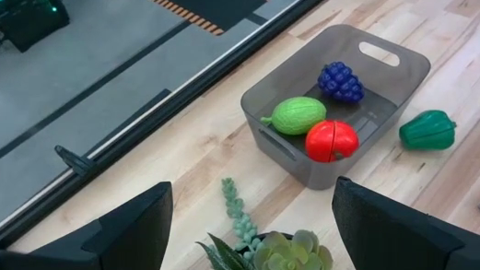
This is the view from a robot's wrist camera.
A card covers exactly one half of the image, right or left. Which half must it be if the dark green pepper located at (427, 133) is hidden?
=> right
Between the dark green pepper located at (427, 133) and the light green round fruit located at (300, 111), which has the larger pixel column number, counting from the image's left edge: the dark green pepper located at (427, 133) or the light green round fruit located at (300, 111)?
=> the dark green pepper
